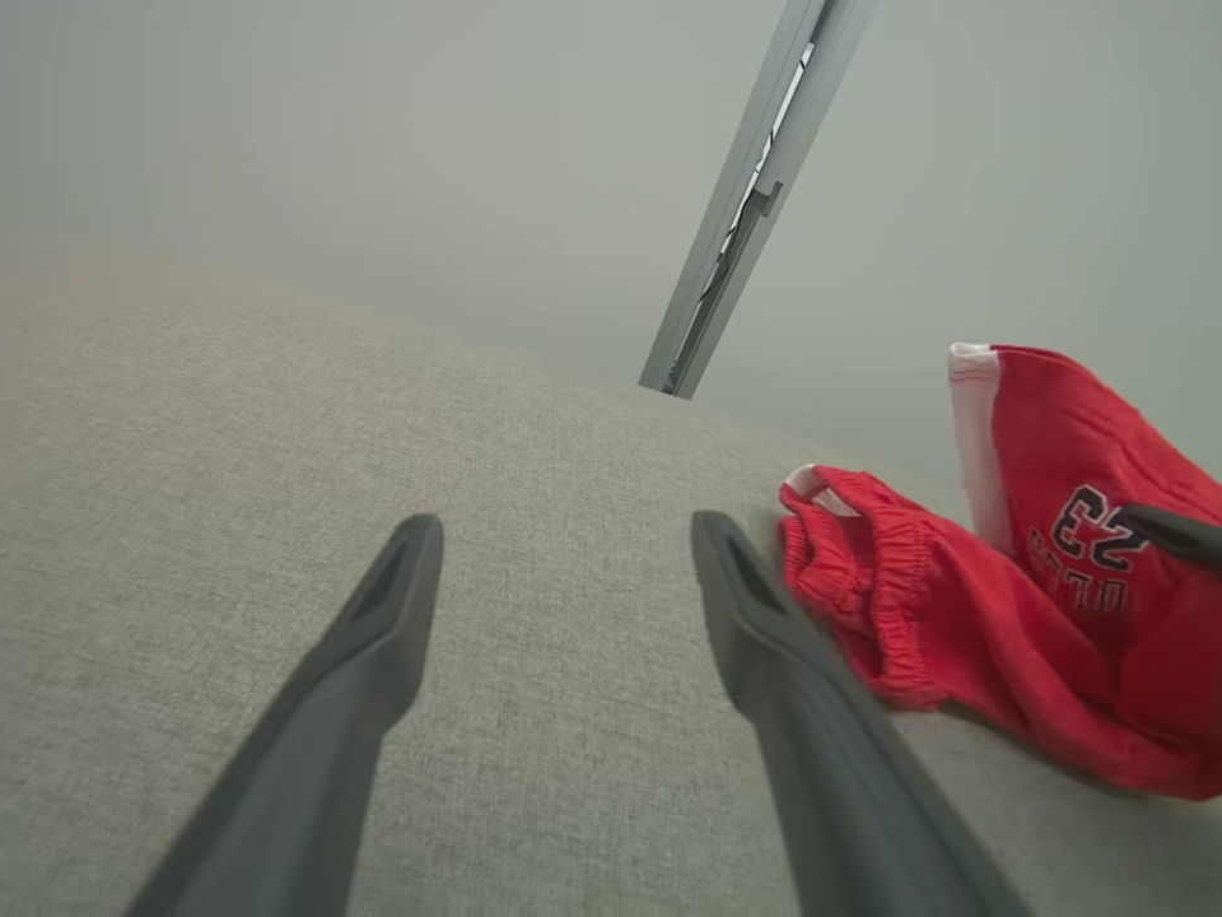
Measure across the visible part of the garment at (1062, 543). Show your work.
Real size ~ 14.5 cm
Edge pixels: (998, 729), (1116, 392)
Size in the image = sqrt((1116 - 998)**2 + (729 - 392)**2) = 357 px
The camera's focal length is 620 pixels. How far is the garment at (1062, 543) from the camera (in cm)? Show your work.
Depth = focal length * real size / size in the image = 620 * 14.5 / 357 = 25.2 cm
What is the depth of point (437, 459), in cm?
28.8
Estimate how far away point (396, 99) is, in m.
0.624
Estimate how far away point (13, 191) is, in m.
0.706
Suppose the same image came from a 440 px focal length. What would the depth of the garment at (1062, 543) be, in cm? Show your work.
Depth = focal length * real size / size in the image = 440 * 14.5 / 357 = 17.9 cm
